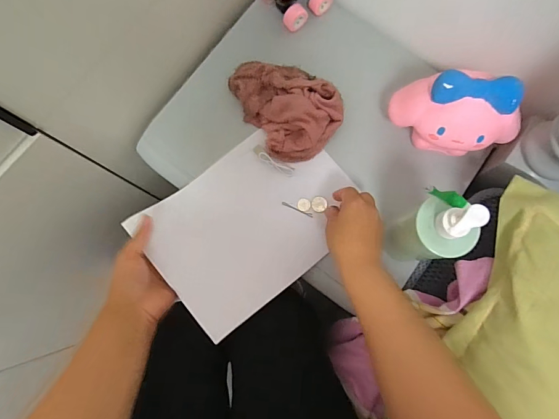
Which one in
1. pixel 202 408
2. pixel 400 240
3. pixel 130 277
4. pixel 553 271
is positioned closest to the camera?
pixel 553 271

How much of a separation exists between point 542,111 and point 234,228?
1.498ft

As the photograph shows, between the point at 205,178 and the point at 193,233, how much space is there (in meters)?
0.082

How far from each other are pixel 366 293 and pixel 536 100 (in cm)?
37.2

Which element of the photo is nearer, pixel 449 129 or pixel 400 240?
pixel 449 129

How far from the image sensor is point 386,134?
54.1 cm

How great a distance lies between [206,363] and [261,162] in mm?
292

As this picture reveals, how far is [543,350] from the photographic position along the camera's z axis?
0.330 metres

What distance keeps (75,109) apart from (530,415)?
1.988ft

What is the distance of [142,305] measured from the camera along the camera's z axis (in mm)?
417

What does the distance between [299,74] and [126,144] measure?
0.283 metres

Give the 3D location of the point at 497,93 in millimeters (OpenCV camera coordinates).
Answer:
(259, -137, 409)

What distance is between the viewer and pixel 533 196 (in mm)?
392

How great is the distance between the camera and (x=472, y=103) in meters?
0.423

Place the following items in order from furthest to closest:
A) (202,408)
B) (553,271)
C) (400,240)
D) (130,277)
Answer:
(400,240)
(202,408)
(130,277)
(553,271)

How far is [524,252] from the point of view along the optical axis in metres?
0.370

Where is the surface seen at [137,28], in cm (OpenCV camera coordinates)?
(-18.3, -23.4, 46.9)

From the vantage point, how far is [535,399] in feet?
1.086

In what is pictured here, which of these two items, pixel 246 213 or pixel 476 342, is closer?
pixel 476 342

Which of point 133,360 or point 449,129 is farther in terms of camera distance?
point 449,129

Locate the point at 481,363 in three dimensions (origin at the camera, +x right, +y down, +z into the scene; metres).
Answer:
(0.218, 0.167, 0.373)

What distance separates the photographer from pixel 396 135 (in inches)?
21.23

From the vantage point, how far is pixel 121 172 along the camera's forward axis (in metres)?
0.563
